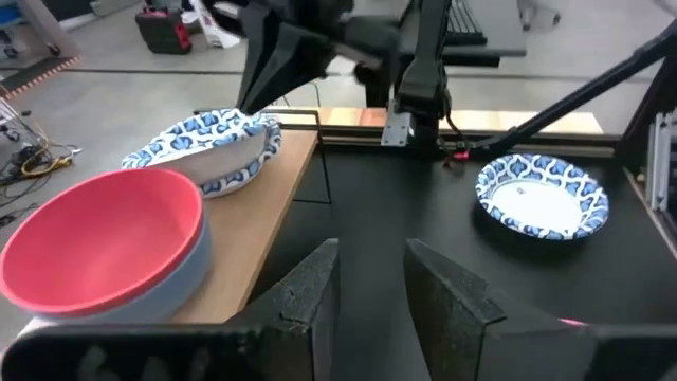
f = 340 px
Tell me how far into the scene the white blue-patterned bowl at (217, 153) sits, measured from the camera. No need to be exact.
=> It's 36 cm away.
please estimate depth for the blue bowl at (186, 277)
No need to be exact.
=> Approximately 28 cm.
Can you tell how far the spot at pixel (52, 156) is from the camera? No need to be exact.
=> About 244 cm.
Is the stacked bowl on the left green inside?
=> No, the inside of the top bowl on the left is pinkish red.
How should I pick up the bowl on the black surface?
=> Grip it gently by its rim and lift it straight up, keeping it level.
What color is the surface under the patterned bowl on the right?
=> Black
